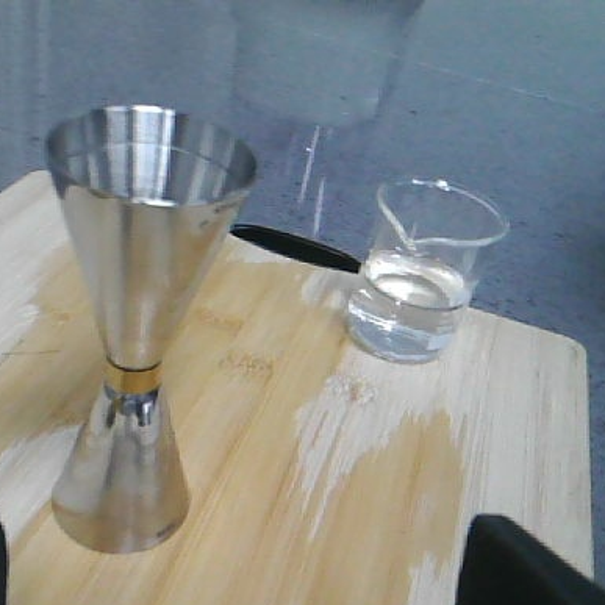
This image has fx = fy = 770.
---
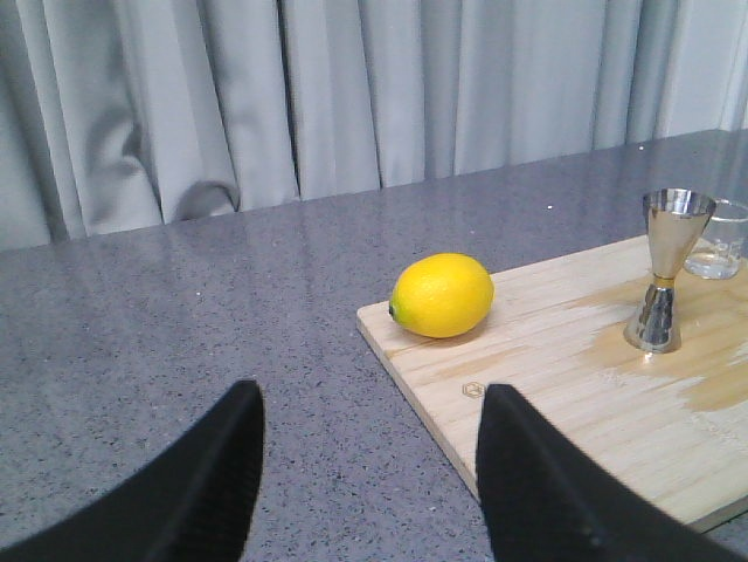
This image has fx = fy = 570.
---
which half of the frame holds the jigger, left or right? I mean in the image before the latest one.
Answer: left
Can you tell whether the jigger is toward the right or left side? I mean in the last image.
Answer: right
